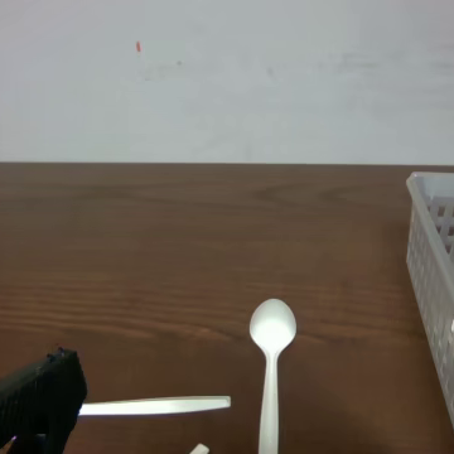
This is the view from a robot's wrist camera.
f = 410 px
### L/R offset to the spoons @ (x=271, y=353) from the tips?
The arm's lateral step to align the jaws with the spoons @ (x=271, y=353) is 0.2 cm to the right.

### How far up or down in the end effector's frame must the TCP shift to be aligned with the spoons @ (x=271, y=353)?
The gripper's vertical error to the spoons @ (x=271, y=353), expressed in its own frame, is 14.7 cm down.

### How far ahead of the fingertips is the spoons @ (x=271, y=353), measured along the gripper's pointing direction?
The axial distance from the jaws to the spoons @ (x=271, y=353) is 16.2 cm.

